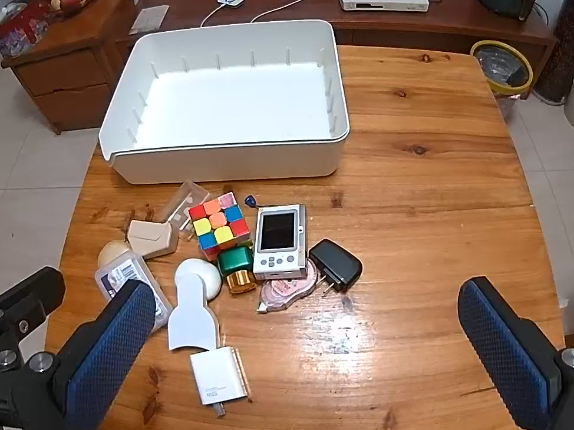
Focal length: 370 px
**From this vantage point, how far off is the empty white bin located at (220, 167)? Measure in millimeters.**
Around 428 millimeters.

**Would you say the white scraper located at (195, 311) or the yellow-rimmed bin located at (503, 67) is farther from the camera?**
The yellow-rimmed bin is further away.

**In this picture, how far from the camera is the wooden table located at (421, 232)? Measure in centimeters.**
The camera is 42.3 centimeters from the wooden table located at (421, 232).

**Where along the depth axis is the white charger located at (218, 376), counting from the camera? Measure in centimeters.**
Estimated at 31.0 centimeters.

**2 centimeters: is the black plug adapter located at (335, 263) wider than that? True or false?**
true

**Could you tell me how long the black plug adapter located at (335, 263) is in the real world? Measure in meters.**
Approximately 0.060 meters.

